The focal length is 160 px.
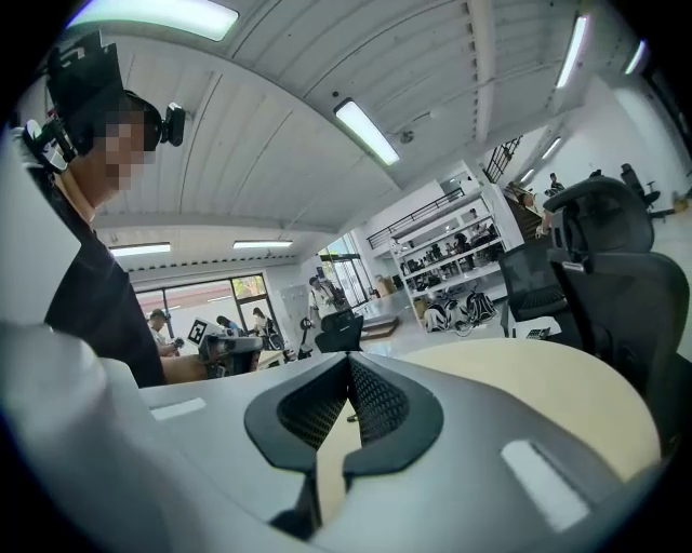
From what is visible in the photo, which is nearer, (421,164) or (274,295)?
(421,164)

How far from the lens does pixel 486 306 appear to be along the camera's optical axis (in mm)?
1958

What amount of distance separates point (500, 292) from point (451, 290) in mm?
1074

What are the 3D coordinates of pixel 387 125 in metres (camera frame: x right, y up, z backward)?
(0.510, 1.904, -1.636)

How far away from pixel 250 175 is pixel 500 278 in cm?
478.3

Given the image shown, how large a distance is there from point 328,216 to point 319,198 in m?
0.821

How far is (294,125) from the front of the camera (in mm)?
1296

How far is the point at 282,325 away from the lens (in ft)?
13.971

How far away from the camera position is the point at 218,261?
3399 mm

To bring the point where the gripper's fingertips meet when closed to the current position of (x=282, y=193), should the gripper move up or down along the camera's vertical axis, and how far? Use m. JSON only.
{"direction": "up", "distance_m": 1.299}

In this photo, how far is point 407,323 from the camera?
341.2 cm

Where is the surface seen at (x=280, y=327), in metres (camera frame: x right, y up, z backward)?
(-1.887, -1.516, -4.269)

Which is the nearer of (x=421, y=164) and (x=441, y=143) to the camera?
(x=441, y=143)

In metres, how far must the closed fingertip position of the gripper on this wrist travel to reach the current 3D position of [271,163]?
2.275

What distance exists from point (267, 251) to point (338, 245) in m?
2.234

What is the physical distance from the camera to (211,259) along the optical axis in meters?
3.119

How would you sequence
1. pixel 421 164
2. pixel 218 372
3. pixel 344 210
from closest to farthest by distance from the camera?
pixel 218 372, pixel 421 164, pixel 344 210

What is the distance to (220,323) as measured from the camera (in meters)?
2.669

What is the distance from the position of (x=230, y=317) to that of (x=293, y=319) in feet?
5.372

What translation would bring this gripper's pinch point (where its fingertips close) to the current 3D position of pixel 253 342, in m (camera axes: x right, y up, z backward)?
(-0.194, -0.094, -0.198)

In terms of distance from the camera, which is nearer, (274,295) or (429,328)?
(429,328)

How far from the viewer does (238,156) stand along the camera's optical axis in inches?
52.63

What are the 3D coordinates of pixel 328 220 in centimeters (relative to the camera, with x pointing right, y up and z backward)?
(-47.0, 127.2, -377.8)

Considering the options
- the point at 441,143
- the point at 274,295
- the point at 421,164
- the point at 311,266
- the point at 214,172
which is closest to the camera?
the point at 214,172

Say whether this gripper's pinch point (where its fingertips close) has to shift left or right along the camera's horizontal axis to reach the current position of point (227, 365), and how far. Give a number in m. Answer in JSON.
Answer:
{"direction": "left", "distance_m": 0.265}

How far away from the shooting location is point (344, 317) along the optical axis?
142.9 cm

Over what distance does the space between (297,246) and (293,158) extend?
2.887m
